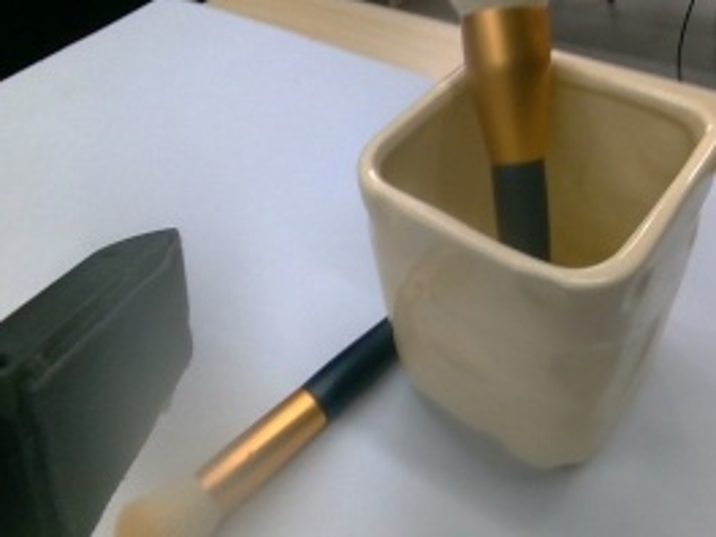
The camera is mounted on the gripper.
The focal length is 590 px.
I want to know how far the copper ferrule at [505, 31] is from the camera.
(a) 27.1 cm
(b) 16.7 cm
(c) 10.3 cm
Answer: (b)
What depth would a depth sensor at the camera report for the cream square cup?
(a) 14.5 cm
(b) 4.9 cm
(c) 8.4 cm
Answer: (a)
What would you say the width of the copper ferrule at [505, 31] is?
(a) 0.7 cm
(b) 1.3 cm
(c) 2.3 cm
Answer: (c)
